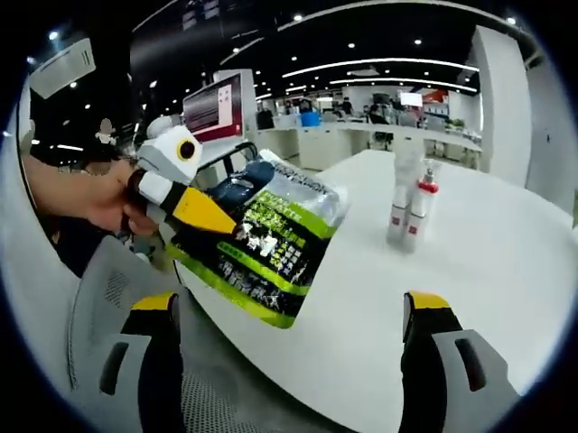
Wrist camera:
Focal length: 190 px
In the comparison between the point at 205,179 and the point at 351,259, the closer to the camera is the point at 351,259.
The point at 417,262 appears at a camera distance of 11.4 inches.
A straight line from the point at 417,262 to the point at 351,259 would be 5.1 inches long.
The point at 437,309 sits 2.5 inches from the camera.
The point at 144,169 has a depth from the camera of 6.5 inches.
The 3D distance between the point at 205,179 and the point at 144,169 comes to 83.8 inches.
The distance between the lens and the point at 259,78 is 181.2 inches.
The point at 381,191 sits 21.8 inches from the camera.
